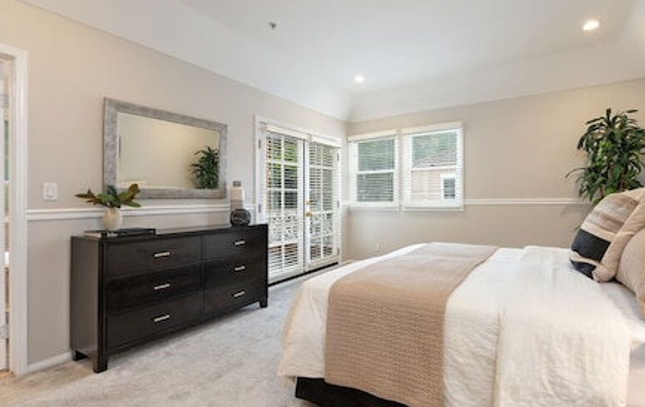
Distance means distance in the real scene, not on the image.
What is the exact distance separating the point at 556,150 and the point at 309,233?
10.9 feet

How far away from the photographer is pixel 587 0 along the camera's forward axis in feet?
8.61

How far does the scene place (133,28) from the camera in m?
3.00

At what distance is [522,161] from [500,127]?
52 centimetres

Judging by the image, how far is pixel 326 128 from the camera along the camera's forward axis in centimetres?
517

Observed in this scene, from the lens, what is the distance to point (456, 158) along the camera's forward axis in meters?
4.50

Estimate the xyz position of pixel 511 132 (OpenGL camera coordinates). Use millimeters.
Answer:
(2391, 877, -4049)

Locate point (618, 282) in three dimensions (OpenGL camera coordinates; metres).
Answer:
(1.45, -0.39, -1.47)

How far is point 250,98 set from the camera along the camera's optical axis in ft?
13.2

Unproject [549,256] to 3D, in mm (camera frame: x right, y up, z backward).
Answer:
(1613, -375, -2213)

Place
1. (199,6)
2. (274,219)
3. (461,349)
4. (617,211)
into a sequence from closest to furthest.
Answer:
(461,349) < (617,211) < (199,6) < (274,219)

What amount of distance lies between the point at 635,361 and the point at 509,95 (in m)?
3.84

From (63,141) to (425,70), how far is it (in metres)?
3.69

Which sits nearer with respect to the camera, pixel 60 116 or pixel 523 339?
pixel 523 339

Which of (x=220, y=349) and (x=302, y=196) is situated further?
(x=302, y=196)

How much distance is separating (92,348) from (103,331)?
14 cm

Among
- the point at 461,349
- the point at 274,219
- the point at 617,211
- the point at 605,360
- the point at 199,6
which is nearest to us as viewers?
the point at 605,360

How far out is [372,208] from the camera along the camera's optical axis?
17.5 ft

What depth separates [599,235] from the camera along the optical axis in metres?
1.64

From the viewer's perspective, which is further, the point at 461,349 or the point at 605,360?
the point at 461,349

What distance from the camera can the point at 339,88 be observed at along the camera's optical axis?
5033 millimetres

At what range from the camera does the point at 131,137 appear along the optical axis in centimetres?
303

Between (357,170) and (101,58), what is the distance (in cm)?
353
